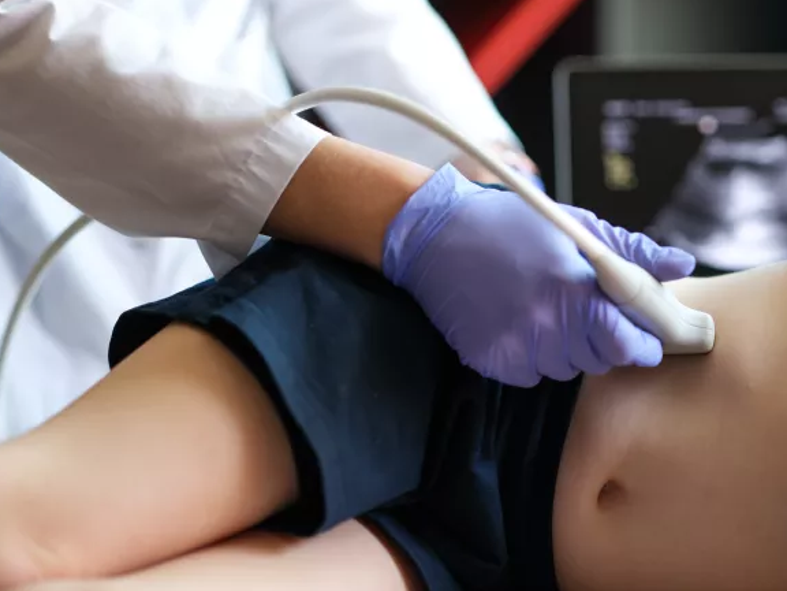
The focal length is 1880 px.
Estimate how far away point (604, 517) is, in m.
0.909
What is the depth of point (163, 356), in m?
0.854
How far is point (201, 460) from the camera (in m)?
0.838
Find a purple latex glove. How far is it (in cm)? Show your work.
Location: (517, 283)
Edge pixels: (388, 229), (659, 344)
Span in pixels = sqrt((659 - 388)^2 + (344 - 229)^2) = 294 px
True span ≈ 13.8 cm
Depth = focal length * true span / span in pixels = 1880 * 13.8 / 294 = 88.2 cm
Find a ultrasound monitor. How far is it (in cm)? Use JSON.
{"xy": [768, 148], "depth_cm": 147.2}
